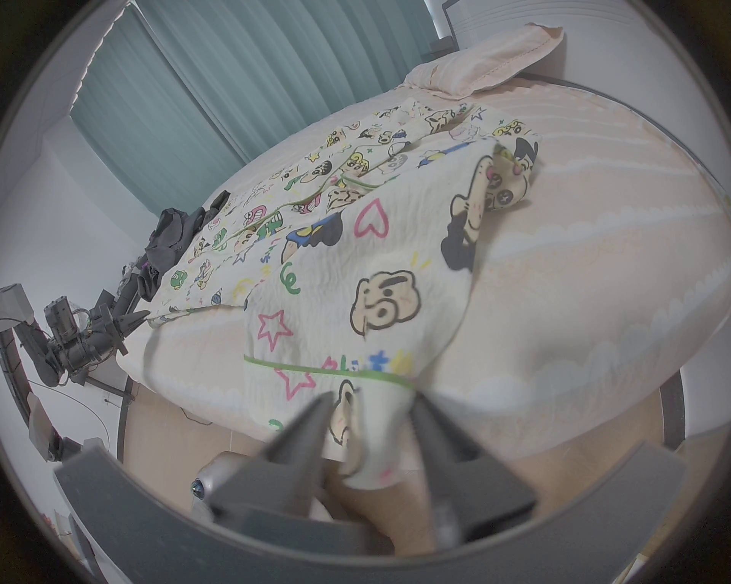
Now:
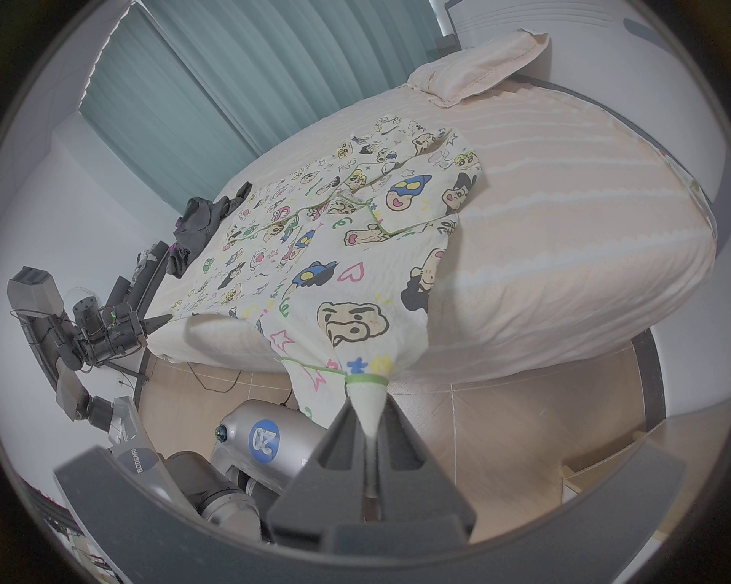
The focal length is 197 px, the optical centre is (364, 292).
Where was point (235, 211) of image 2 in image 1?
[207, 224]
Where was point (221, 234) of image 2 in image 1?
[189, 249]
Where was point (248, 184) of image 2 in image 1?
[225, 193]
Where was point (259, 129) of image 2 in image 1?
[247, 136]
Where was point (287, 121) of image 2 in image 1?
[276, 128]
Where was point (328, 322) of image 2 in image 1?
moved
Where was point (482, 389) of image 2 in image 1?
hidden
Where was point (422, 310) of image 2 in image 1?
moved
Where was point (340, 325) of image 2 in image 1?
moved
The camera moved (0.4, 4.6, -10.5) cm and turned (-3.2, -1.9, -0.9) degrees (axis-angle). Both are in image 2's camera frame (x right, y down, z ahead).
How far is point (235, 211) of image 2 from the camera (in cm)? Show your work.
In image 1: (207, 224)
Lens distortion: too large to triangulate
Estimated depth: about 61.2 cm
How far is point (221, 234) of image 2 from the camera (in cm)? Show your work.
In image 1: (189, 249)
Lens distortion: too large to triangulate
Estimated depth: about 54.6 cm
